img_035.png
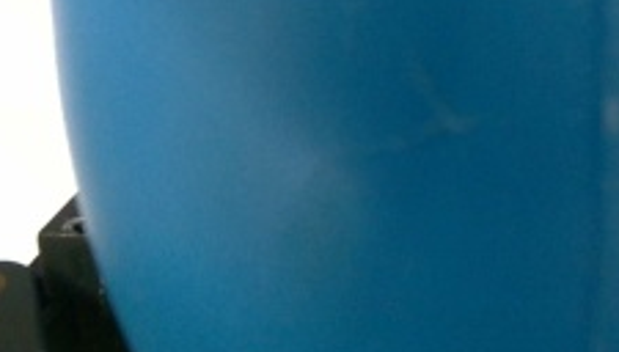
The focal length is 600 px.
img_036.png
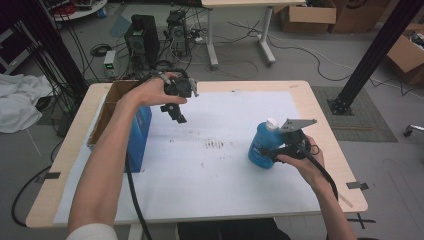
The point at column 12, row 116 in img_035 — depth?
That's 215 mm.

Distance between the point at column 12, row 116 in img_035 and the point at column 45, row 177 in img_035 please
Approximately 30 mm.

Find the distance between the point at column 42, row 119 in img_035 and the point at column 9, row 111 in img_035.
Looks like 13 mm.

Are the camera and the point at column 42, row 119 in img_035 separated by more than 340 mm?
No

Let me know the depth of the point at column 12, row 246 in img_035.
Somewhere near 193 mm.

